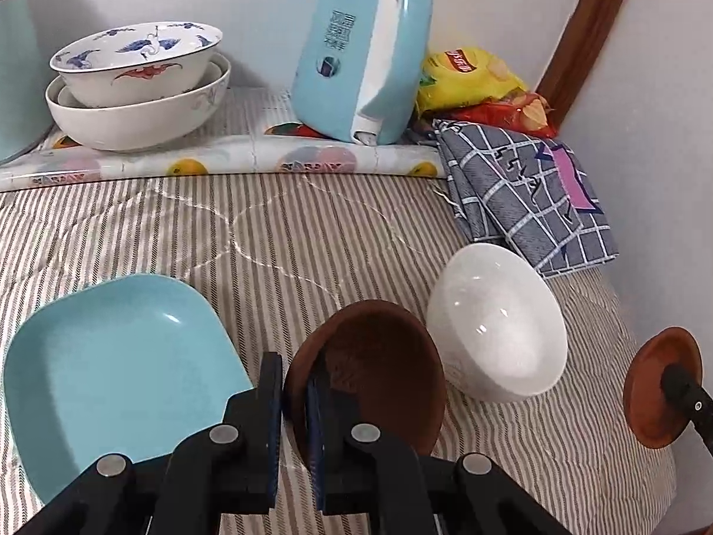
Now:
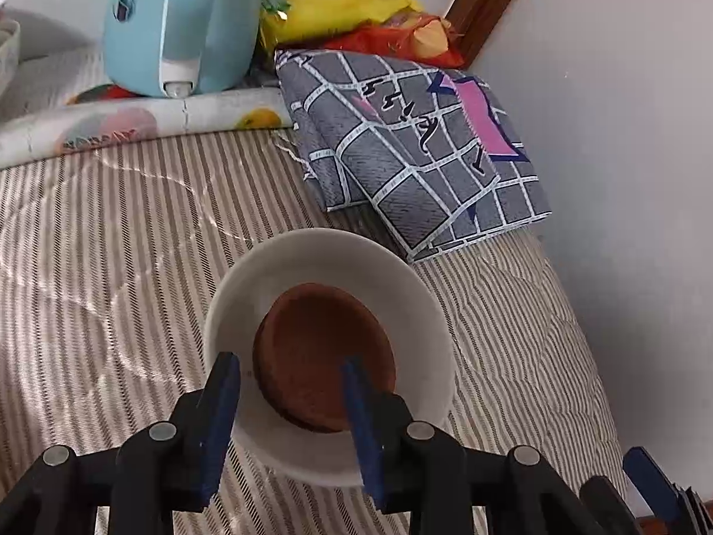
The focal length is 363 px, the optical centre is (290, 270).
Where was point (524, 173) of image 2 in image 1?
[599, 223]
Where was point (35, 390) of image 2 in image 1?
[280, 342]
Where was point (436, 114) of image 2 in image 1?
[540, 175]
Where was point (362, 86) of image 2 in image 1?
[494, 152]
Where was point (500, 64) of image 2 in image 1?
[577, 130]
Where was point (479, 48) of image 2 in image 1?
[563, 118]
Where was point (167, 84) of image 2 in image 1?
[358, 133]
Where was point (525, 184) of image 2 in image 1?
[600, 231]
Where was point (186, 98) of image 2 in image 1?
[375, 146]
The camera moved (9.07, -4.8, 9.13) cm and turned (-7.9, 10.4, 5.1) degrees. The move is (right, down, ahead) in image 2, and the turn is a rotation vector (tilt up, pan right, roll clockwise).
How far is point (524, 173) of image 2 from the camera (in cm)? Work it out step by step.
Same point in image 1: (599, 223)
Lens distortion: too large to triangulate
Estimated depth ≈ 31.7 cm
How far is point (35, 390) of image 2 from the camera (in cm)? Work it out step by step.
Same point in image 1: (280, 342)
Lens distortion: too large to triangulate
Estimated depth ≈ 15.5 cm
